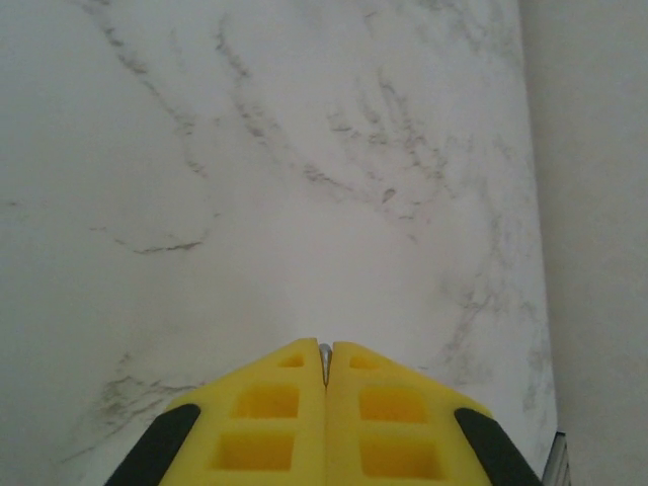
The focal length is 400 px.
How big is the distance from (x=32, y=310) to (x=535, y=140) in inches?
24.60

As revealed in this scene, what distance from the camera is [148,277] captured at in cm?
9.7

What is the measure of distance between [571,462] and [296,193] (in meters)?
0.66

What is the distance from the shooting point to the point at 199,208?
0.11m

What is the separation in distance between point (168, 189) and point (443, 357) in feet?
0.64

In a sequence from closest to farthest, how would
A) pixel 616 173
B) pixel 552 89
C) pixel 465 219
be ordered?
pixel 465 219, pixel 616 173, pixel 552 89

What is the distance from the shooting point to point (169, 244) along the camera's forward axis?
10.3 centimetres

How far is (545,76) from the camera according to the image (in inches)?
21.64

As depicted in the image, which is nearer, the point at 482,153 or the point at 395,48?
the point at 395,48

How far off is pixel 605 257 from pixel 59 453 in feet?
2.04

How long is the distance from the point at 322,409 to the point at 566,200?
59.4cm

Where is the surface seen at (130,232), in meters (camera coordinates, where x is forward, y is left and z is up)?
(0.095, 0.046, 0.002)

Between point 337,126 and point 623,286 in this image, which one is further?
point 623,286

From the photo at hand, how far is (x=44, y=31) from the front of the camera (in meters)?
0.08

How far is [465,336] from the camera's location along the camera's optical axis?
271 millimetres

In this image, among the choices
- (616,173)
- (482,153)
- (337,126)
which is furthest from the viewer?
(616,173)

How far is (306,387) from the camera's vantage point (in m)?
0.07

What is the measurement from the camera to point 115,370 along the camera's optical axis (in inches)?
3.54

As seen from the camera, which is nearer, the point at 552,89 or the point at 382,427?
the point at 382,427

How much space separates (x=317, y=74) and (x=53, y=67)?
97mm

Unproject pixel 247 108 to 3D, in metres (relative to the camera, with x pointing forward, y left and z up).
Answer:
(0.127, 0.024, 0.043)

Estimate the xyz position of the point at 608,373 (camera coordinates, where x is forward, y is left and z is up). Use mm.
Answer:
(535, -389, -180)

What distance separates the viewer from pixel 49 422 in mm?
79
